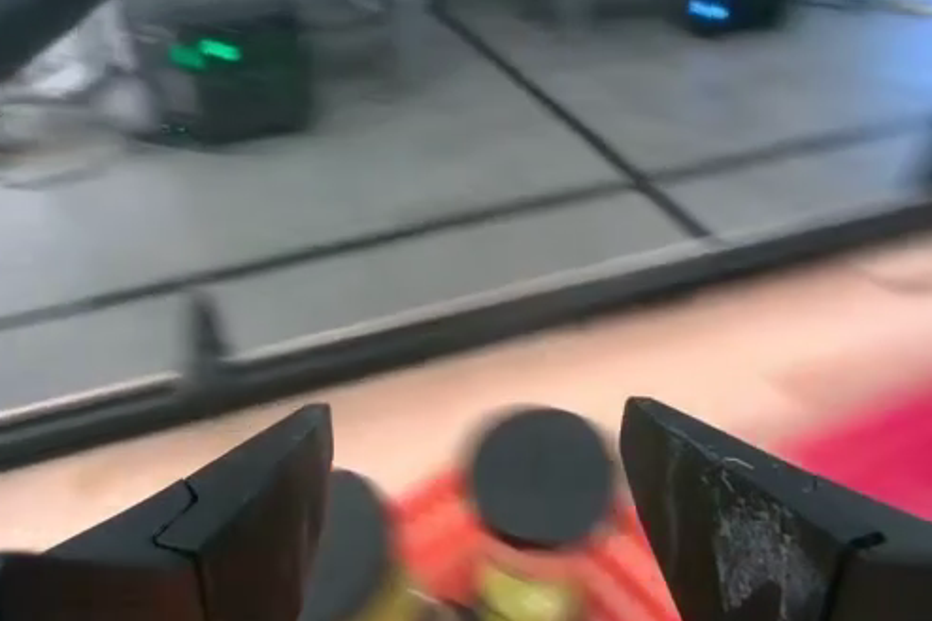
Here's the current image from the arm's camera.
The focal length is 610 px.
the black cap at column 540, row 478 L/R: right
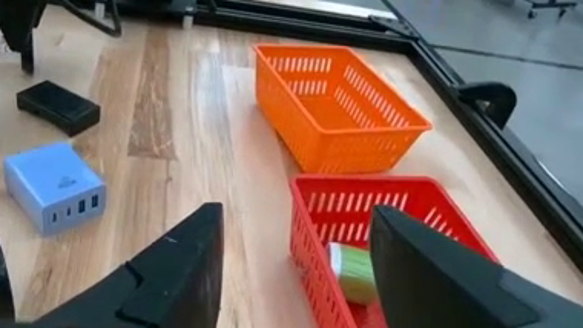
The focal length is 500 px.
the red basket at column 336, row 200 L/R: right
